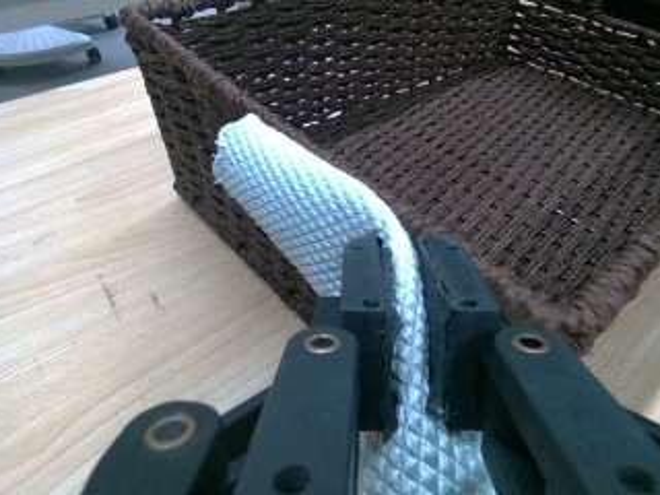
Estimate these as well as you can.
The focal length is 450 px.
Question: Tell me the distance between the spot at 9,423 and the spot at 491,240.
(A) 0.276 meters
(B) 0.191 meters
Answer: (A)

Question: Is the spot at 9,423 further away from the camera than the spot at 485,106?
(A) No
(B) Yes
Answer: (A)

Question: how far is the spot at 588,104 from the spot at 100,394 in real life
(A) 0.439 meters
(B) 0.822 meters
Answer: (A)

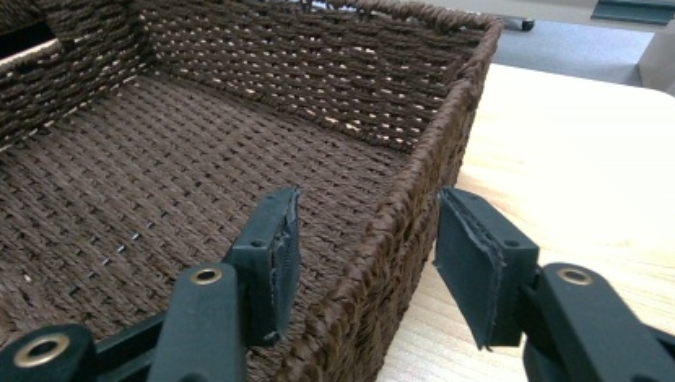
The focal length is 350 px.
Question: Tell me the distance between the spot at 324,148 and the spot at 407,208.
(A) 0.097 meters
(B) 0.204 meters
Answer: (B)

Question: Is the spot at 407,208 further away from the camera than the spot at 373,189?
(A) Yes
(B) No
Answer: (B)

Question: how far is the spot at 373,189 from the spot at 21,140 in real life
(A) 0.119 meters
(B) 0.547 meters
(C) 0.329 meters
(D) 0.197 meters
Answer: (C)

